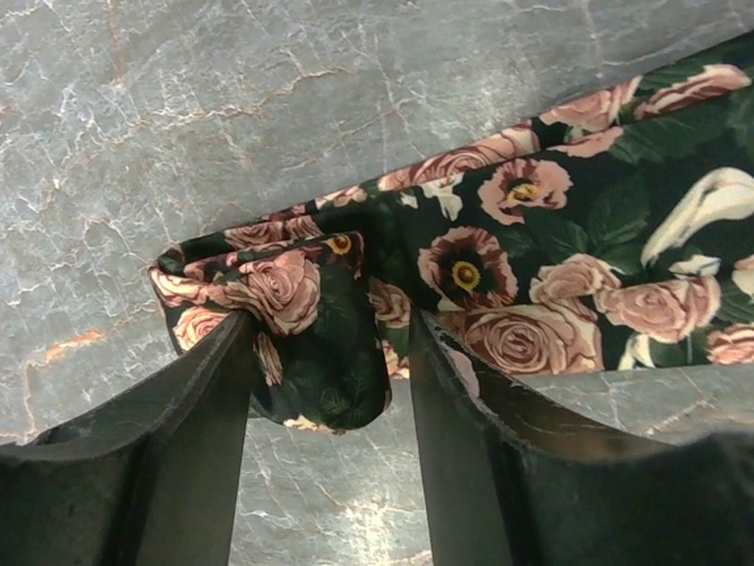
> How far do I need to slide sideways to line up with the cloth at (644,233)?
right 6.0 centimetres
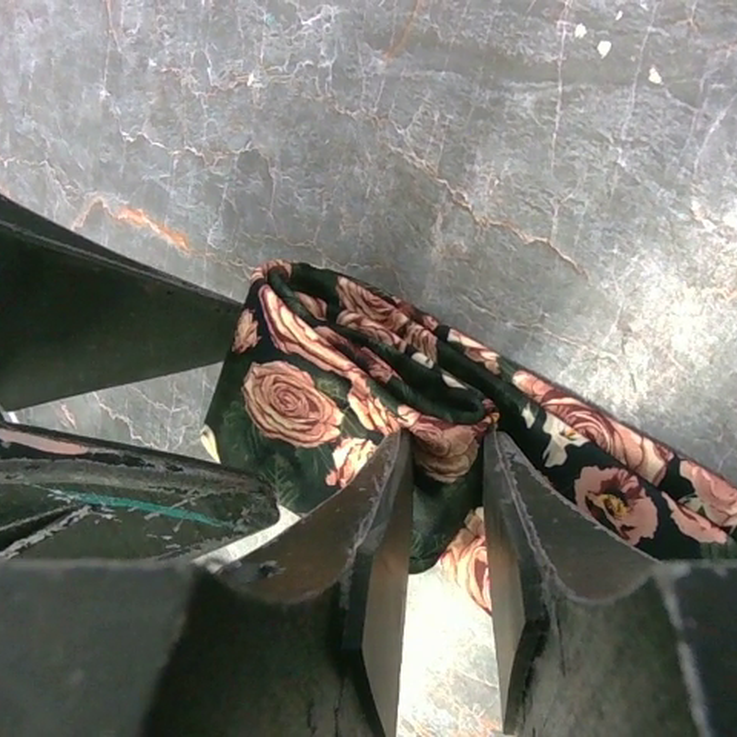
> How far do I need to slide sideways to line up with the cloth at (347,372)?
left 2.2 centimetres
